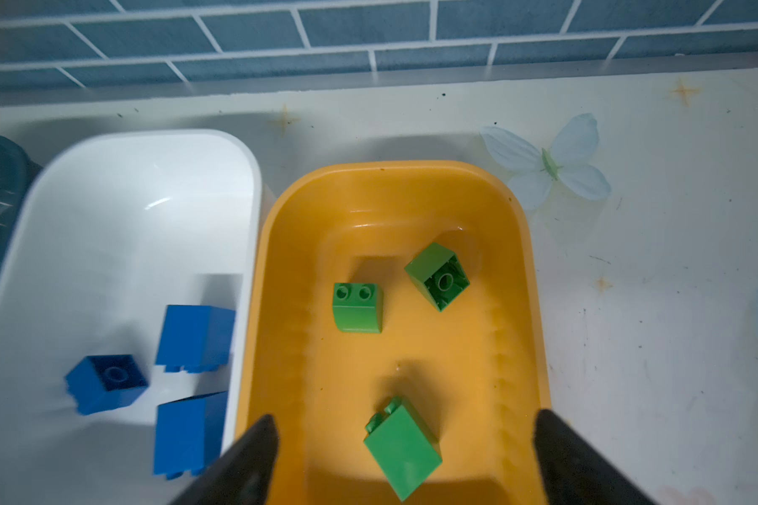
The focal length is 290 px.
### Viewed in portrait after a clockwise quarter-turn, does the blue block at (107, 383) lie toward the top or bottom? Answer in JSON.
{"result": "top"}

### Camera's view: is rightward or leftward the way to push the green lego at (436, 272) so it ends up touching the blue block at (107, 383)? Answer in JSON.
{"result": "leftward"}

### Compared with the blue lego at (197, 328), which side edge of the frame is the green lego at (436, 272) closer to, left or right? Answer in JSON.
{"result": "right"}

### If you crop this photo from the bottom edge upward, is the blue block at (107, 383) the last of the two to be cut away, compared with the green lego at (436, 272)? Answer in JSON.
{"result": "no"}

